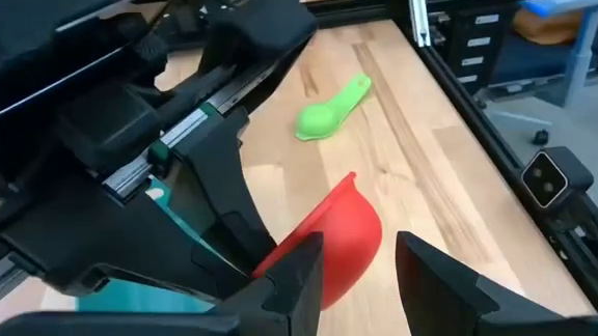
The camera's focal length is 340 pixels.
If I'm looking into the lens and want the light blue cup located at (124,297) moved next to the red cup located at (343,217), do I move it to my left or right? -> Left.
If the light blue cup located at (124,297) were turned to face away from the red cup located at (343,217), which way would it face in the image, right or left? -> Left.
